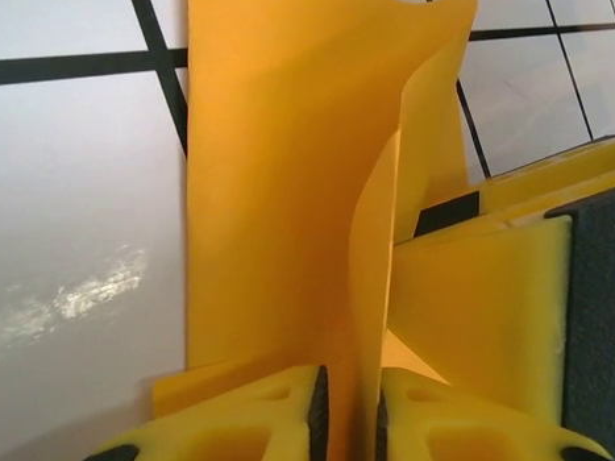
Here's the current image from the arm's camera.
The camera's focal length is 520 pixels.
Prompt: Let me know whether the point at [565, 283] is farther from the camera than 4.5 cm. Reply YES or NO.
Response: YES

Prompt: Is the point at [5, 327] more remote from the camera than the point at [426, 46]? Reply YES or NO.
Response: NO

Prompt: From where the camera stands, is the point at [464, 314] or the point at [262, 366] closer? Use a full sentence.
Response: Between the point at [464, 314] and the point at [262, 366], the one more in the foreground is the point at [464, 314].

Prompt: Where along the depth axis is the point at [173, 16], counting from the camera? (in cm) Tell me briefly.
Response: The point at [173, 16] sits 10.2 cm from the camera.

